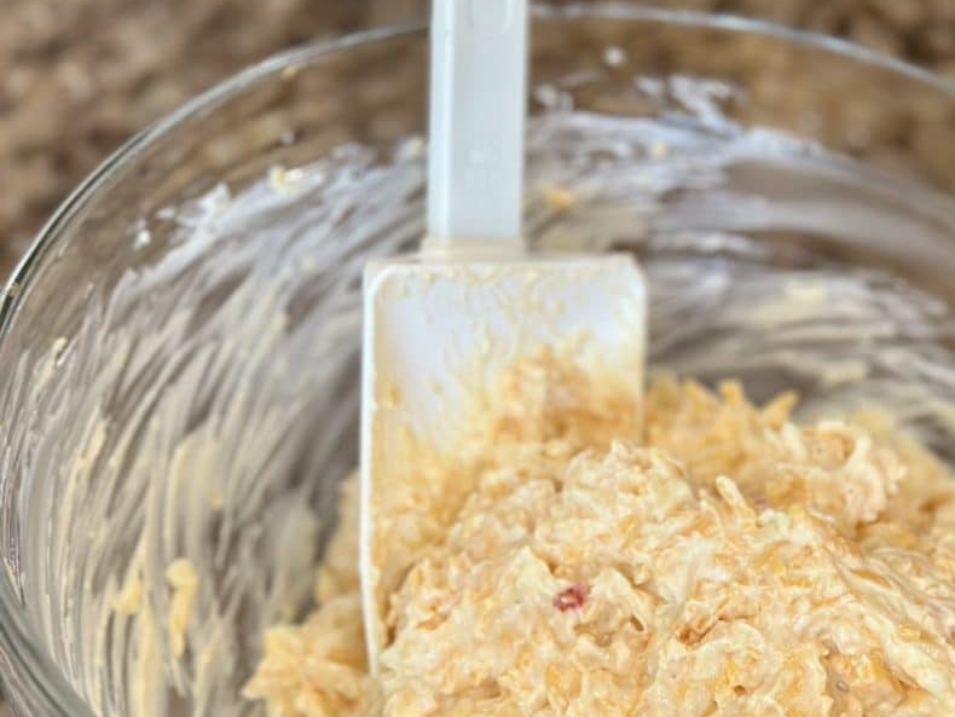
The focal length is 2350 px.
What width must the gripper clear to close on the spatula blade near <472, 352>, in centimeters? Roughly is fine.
around 6 cm
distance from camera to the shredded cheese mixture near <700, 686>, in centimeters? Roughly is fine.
around 44 cm
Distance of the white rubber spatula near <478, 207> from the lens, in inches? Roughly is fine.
around 20 in
